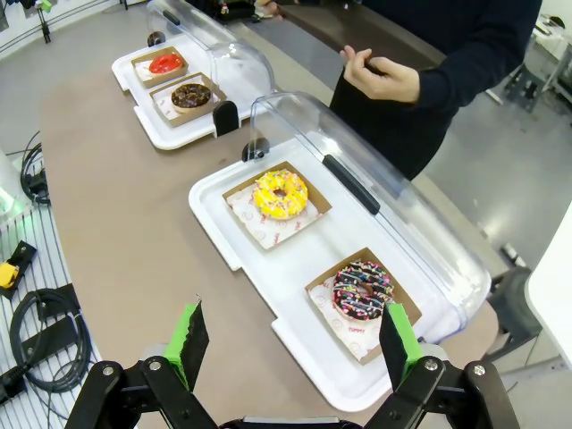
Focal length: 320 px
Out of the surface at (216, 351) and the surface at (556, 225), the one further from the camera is the surface at (556, 225).
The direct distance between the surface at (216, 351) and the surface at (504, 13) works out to 75.0 cm.
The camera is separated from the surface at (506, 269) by 154.7 cm.
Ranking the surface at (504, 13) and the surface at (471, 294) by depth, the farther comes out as the surface at (504, 13).
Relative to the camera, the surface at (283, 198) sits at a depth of 54.8 cm.
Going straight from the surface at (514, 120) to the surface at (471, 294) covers 307.1 cm.
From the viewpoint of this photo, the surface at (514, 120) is 244.5 cm away.
